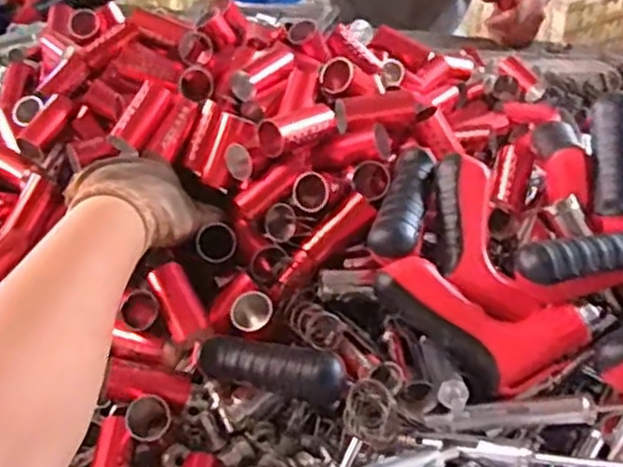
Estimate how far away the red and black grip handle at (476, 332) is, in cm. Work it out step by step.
Edge pixels: (375, 280), (585, 346)
Physical size: about 14.6 cm
Size in the image = sqrt((585 - 375)^2 + (346 - 280)^2) = 220 px
Focal length: about 710 px
Distance = focal length * physical size / size in the image = 710 * 14.6 / 220 = 47.1 cm
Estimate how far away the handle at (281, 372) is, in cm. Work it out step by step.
Edge pixels: (198, 358), (346, 384)
Physical size: about 10.1 cm
Size in the image = sqrt((346 - 198)^2 + (384 - 358)^2) = 150 px
Distance = focal length * physical size / size in the image = 710 * 10.1 / 150 = 47.8 cm
